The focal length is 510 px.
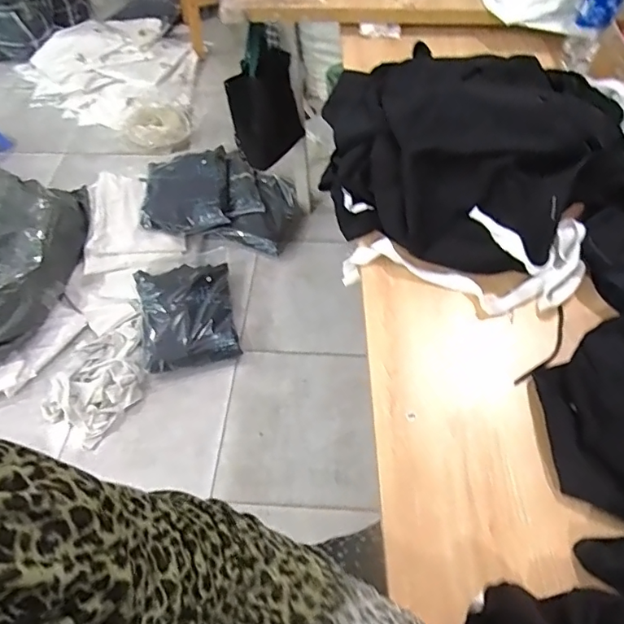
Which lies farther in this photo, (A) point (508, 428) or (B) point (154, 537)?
(A) point (508, 428)

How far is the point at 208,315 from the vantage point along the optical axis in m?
1.385

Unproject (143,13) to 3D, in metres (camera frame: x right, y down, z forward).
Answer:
(-0.774, -1.377, 2.328)

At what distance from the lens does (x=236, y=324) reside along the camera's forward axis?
55.17 inches

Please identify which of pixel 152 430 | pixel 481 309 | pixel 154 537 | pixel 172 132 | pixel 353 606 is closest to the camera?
pixel 154 537

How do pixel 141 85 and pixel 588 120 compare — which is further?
pixel 141 85

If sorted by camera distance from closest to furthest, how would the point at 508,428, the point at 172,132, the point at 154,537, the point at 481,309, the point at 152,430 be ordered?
the point at 154,537 < the point at 508,428 < the point at 481,309 < the point at 152,430 < the point at 172,132

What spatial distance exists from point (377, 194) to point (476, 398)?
0.267 metres

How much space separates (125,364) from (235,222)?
0.519 meters

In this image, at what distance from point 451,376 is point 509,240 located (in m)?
0.174

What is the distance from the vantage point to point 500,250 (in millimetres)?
579

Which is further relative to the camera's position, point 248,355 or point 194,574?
point 248,355

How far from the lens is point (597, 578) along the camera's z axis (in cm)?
42.7

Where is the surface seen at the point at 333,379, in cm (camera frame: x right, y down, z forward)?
(5.9, 17.7, 133.7)

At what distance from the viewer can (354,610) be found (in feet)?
1.110

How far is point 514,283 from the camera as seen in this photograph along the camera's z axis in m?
0.587

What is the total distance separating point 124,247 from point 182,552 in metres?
1.352

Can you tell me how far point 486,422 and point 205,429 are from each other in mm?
943

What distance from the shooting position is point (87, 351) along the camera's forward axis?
138.2cm

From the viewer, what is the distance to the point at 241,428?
1.292m

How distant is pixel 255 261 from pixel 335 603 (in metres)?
1.257

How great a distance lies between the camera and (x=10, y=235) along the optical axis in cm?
131.6

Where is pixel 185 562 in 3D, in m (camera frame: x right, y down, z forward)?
(-0.072, 0.142, 0.295)
